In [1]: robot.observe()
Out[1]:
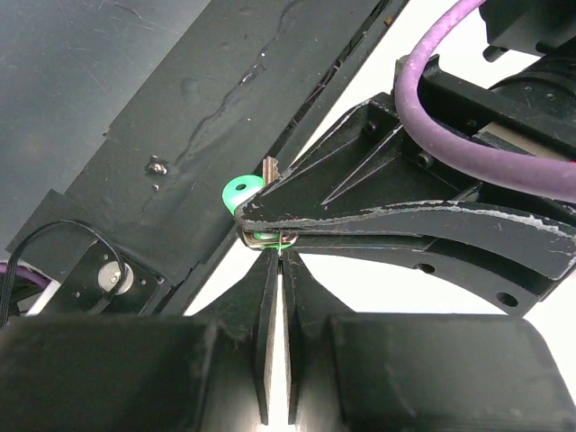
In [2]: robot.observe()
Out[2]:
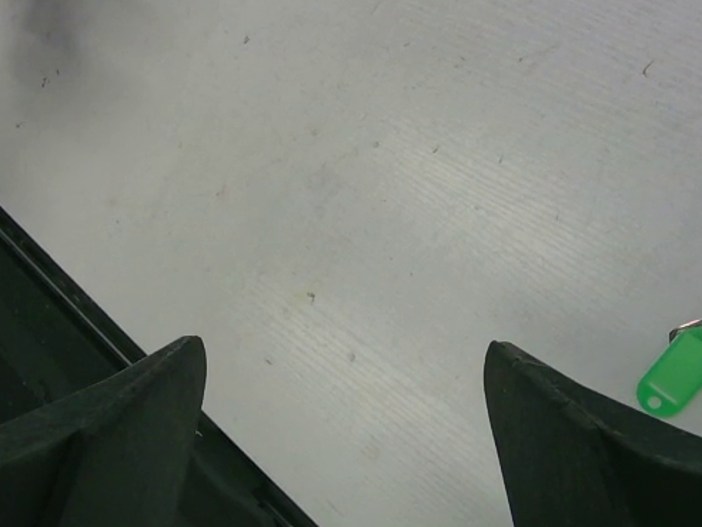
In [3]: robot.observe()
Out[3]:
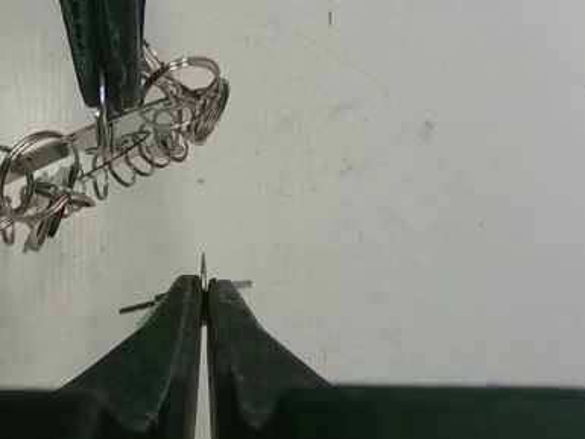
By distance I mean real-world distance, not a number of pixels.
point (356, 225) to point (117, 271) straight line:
0.198 metres
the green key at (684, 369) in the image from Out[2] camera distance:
0.262 metres
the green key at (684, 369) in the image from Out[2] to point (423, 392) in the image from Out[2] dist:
0.130 metres
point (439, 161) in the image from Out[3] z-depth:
0.545 metres
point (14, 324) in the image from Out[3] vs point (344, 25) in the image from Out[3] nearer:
Point (14, 324) in the image from Out[3]
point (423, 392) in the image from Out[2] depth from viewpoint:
0.313 metres
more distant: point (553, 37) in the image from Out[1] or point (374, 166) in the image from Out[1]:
Point (553, 37) in the image from Out[1]
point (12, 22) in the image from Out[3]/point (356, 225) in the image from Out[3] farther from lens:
Point (356, 225) in the image from Out[3]
